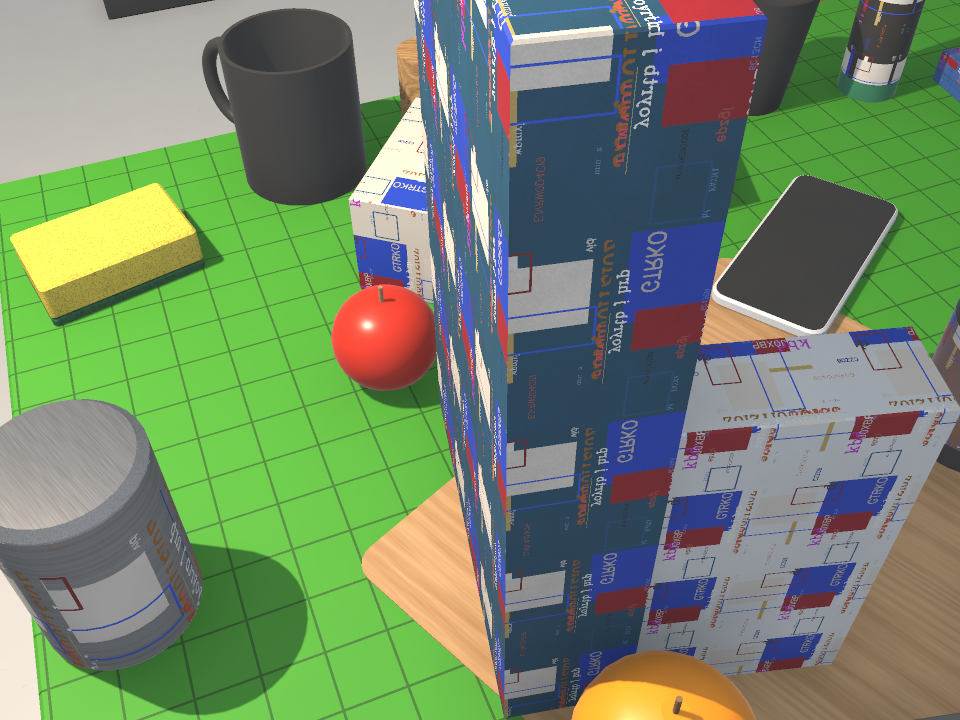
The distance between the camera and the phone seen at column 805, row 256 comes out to 63.5 cm.
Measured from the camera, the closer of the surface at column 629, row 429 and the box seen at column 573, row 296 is the box seen at column 573, row 296.
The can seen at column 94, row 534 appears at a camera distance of 38.4 cm.
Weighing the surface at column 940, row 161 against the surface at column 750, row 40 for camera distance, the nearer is the surface at column 750, row 40.
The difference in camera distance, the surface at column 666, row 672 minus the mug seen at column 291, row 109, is -26.2 cm.
